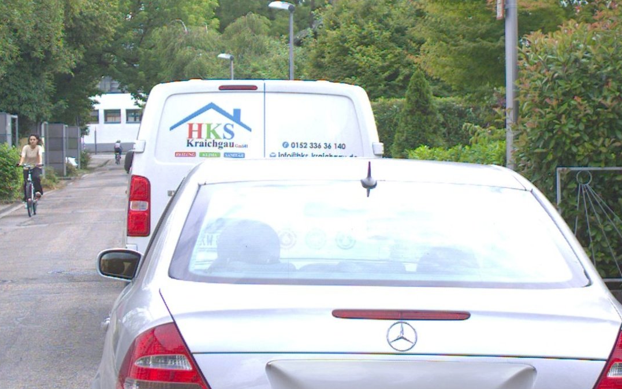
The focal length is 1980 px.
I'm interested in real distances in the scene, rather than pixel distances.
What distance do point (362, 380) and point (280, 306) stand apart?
304 millimetres

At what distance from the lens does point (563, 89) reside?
15.3 m

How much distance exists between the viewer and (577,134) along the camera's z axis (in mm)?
15072

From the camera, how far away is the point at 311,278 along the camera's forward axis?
5592mm

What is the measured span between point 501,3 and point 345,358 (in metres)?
14.0

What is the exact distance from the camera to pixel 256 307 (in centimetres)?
569

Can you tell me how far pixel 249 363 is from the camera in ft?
17.9

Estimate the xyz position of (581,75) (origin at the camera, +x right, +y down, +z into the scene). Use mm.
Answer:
(2075, -906, 15265)

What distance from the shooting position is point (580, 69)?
15.3 metres

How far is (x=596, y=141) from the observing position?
15136 millimetres

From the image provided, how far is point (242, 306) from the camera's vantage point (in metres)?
5.69

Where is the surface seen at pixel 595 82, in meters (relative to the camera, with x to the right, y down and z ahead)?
(2.16, -0.85, 15.14)

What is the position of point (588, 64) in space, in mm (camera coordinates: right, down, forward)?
(2171, -1010, 15550)

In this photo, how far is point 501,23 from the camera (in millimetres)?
19022
